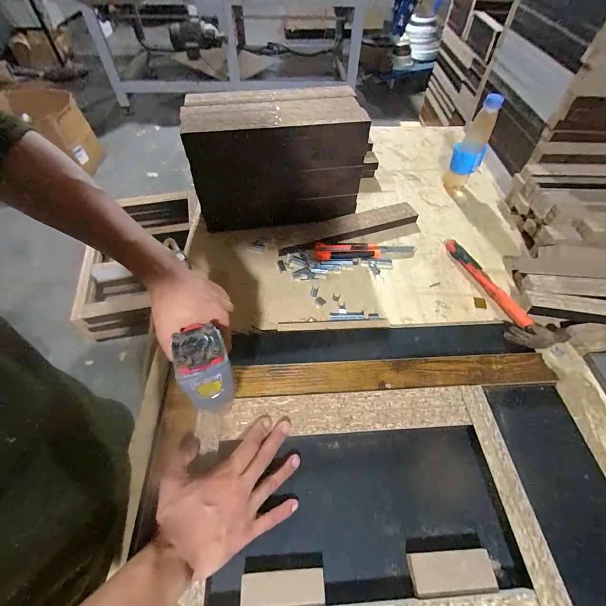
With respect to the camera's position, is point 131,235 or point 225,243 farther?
point 225,243

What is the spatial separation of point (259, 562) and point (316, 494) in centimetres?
8.7

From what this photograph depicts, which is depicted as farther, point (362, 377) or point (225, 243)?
point (225, 243)

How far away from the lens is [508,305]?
0.527 metres

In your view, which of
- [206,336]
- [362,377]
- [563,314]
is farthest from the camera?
[563,314]

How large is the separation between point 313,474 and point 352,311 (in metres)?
0.258

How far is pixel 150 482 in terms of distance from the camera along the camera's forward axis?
1.160 feet

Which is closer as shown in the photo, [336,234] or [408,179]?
[336,234]

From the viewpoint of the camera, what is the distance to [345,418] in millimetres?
400

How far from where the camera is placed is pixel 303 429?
39.0 centimetres

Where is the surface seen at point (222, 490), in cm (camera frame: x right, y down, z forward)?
(-8.0, 18.8, 31.9)

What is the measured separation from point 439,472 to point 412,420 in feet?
0.207

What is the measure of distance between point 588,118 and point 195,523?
95.5 cm

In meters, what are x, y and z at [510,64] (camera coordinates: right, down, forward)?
(0.548, -0.630, 0.841)

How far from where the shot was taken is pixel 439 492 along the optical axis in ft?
1.216

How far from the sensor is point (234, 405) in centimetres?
40.8

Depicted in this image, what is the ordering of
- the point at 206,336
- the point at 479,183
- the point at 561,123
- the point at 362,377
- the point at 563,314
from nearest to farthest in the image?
the point at 206,336 < the point at 362,377 < the point at 563,314 < the point at 561,123 < the point at 479,183

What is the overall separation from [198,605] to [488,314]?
0.555 metres

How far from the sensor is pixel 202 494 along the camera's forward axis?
0.316 metres

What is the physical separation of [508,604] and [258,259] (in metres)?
0.556

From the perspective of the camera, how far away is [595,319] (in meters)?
0.510

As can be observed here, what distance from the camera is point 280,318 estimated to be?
528 mm

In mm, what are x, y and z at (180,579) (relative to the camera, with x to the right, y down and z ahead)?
(-106, 238, 275)
